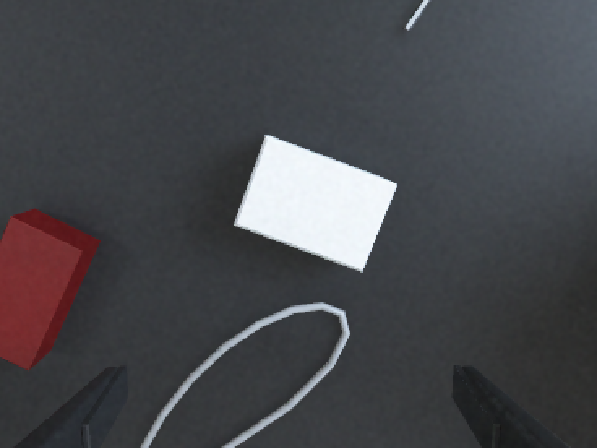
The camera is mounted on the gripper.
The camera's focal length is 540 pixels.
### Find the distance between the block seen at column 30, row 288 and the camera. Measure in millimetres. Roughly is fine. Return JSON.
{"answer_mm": 199}

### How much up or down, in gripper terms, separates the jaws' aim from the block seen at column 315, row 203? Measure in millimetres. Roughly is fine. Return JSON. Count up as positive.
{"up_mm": 49}

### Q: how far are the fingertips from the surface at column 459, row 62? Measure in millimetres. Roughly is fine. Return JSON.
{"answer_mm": 131}

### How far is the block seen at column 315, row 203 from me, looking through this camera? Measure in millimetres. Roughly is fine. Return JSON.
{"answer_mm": 187}

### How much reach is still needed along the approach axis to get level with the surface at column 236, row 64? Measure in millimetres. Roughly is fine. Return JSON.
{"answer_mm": 58}

